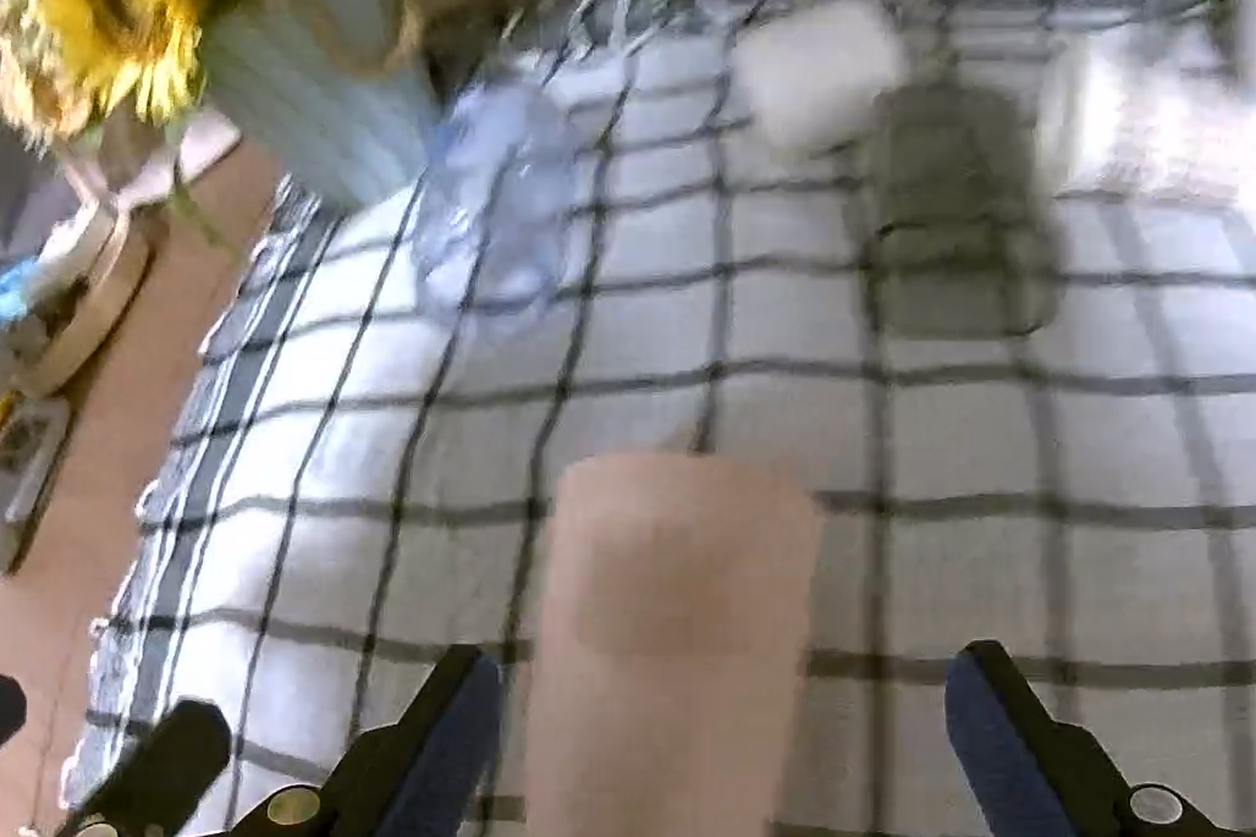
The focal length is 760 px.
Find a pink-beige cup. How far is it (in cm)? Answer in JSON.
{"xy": [681, 563], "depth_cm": 17.6}
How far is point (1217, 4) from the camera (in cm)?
32.0
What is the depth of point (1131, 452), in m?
0.23
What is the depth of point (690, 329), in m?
0.30
